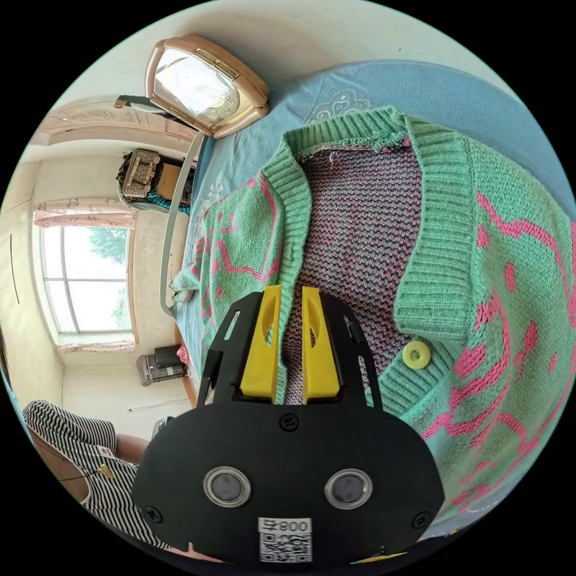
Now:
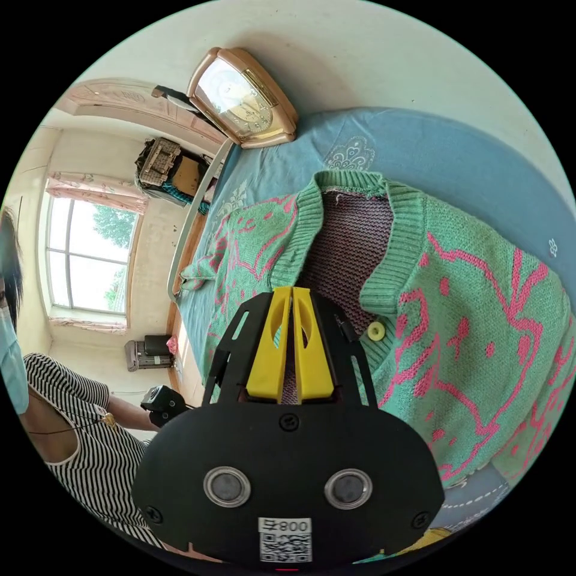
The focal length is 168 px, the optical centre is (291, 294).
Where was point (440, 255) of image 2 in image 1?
[499, 228]
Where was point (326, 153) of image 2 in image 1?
[306, 114]
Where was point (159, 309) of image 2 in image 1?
[165, 320]
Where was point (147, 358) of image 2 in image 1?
[160, 370]
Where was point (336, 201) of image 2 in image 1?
[330, 164]
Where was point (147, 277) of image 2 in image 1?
[148, 291]
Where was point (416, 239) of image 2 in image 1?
[462, 204]
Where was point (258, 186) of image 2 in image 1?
[233, 174]
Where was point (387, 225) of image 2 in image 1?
[414, 187]
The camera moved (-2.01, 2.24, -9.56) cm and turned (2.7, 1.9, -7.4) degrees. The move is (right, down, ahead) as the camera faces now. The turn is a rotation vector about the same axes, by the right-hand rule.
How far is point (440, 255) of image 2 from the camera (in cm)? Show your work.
Same point in image 1: (499, 228)
Lens distortion: too large to triangulate
Estimated depth ≈ 16.4 cm
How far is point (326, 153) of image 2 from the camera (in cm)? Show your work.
Same point in image 1: (306, 114)
Lens distortion: too large to triangulate
Estimated depth ≈ 31.9 cm
